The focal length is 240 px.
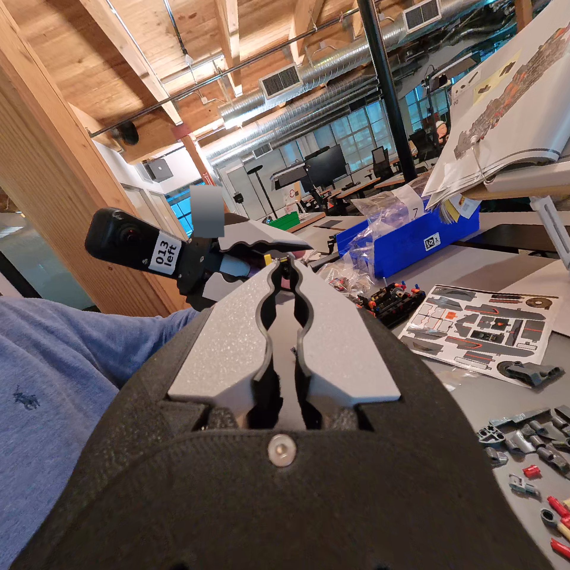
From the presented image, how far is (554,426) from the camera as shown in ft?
0.66

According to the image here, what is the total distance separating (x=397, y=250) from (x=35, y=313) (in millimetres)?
654

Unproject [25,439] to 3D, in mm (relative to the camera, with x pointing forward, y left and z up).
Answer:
(234, 254, -151)

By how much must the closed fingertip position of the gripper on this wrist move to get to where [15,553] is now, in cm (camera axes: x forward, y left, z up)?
(2.5, 20.1, -21.4)

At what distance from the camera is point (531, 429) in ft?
0.66

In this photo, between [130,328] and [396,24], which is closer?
[130,328]

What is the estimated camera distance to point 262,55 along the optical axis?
3368mm

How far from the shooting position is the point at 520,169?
261mm

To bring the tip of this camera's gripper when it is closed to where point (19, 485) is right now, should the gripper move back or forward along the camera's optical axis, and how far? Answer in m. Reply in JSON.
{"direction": "forward", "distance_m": 0.054}

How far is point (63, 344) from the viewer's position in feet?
1.11

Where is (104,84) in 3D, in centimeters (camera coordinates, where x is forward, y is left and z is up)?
(334.9, 252.9, 281.2)

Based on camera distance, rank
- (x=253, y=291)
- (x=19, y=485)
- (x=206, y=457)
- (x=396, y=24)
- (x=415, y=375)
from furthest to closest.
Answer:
(x=396, y=24) > (x=19, y=485) > (x=253, y=291) > (x=415, y=375) > (x=206, y=457)

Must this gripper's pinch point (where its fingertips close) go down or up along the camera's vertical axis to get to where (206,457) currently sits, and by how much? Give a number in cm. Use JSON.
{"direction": "down", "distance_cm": 5.0}

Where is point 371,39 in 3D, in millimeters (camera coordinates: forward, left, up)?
(870, -316, 892)

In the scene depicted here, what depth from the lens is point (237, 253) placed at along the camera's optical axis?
0.22 m

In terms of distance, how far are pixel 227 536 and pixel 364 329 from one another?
0.210 ft

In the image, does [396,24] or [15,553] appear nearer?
[15,553]

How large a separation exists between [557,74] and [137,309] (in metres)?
0.85

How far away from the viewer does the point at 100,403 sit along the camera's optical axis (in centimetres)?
31.7

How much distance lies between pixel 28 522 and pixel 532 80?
0.64 meters

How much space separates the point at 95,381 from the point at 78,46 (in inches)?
165.74

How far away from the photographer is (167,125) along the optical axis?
4.53 metres

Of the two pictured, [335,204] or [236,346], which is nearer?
[236,346]

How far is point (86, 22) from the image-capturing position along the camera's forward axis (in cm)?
247.4

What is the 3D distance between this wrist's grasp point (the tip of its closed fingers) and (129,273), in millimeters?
633

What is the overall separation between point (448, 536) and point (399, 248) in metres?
0.57

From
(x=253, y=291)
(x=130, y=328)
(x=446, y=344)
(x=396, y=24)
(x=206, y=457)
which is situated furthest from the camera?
(x=396, y=24)
